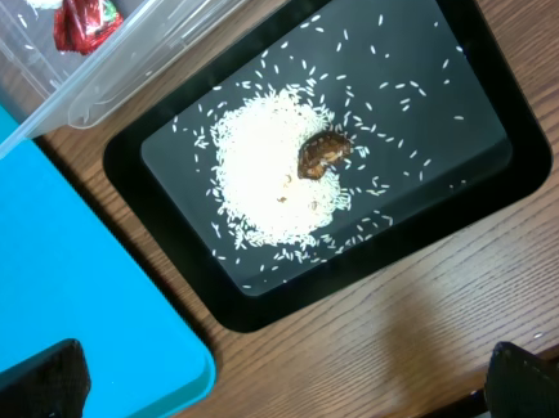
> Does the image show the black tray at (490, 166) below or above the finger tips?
The black tray at (490, 166) appears above the finger tips in the image.
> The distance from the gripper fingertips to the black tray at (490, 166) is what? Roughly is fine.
I'd put it at 27 cm.
